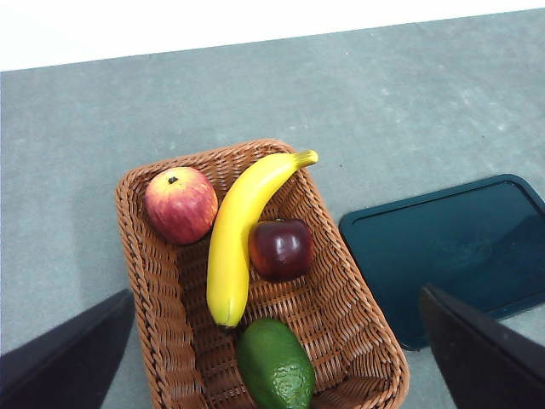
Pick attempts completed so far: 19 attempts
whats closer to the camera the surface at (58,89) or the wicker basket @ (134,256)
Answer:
the wicker basket @ (134,256)
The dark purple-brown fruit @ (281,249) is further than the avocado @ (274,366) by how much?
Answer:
about 5.3 centimeters
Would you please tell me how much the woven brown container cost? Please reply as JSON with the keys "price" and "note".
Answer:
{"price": null, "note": "The price cannot be told from the photo."}
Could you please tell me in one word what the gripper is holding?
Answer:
Nothing
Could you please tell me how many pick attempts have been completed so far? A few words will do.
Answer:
19 attempts so far
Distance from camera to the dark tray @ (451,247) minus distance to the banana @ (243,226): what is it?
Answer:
about 6.5 centimeters
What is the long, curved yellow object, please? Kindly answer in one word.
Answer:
Banana
